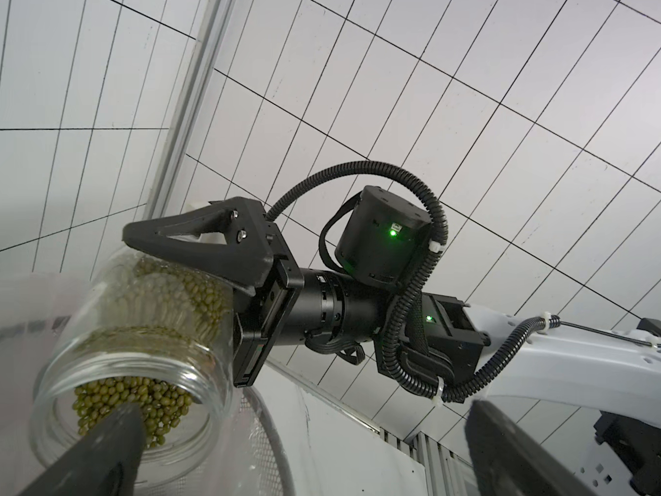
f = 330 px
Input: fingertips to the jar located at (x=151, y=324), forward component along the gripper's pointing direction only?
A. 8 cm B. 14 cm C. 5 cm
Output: C. 5 cm
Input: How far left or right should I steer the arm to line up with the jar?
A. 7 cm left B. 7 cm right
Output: A. 7 cm left
